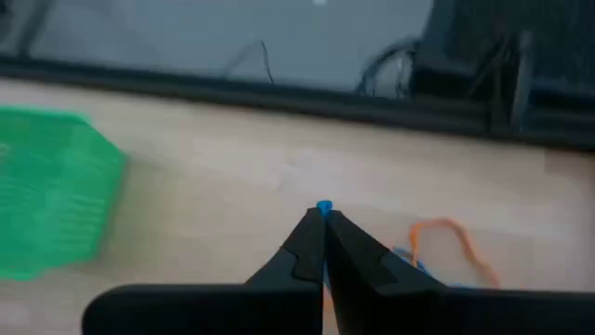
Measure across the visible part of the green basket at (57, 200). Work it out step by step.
Real size ~ 10.8 cm
Edges: (62, 113), (62, 265)
Size in pixels = 265 - 113 = 152 px
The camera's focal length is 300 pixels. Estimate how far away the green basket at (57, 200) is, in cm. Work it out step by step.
Distance = focal length * real size / size in pixels = 300 * 10.8 / 152 = 21.3 cm
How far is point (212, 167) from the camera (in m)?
0.248
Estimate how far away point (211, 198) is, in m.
0.241
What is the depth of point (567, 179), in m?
0.203
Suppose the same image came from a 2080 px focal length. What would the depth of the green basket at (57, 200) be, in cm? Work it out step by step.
Distance = focal length * real size / size in pixels = 2080 * 10.8 / 152 = 147.8 cm
